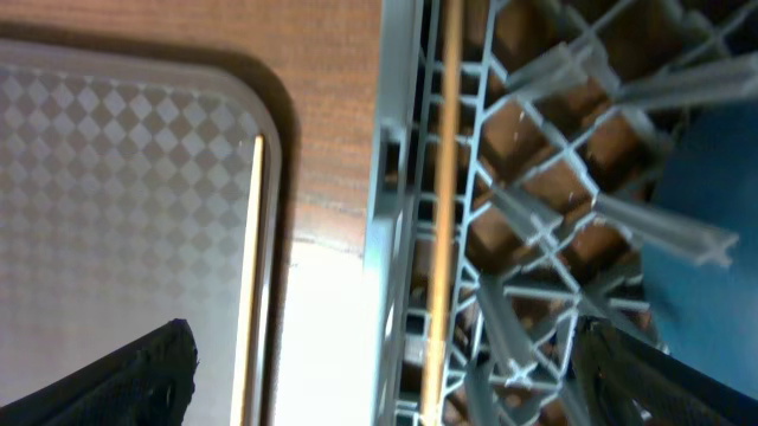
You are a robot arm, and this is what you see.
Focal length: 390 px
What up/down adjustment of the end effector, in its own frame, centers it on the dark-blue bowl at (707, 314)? 2.3 cm down.
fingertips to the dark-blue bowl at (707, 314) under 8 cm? No.
